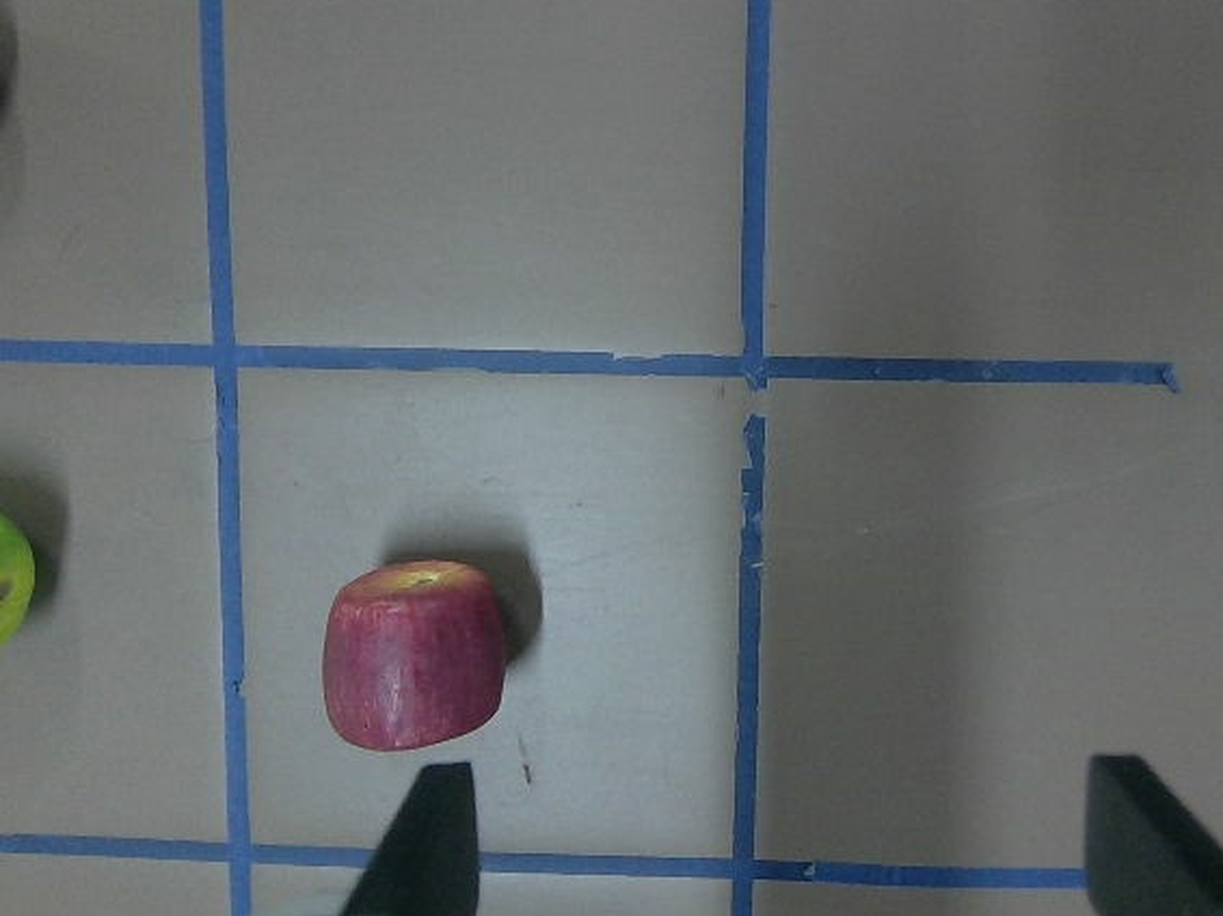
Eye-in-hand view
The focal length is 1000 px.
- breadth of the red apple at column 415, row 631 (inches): 2.8
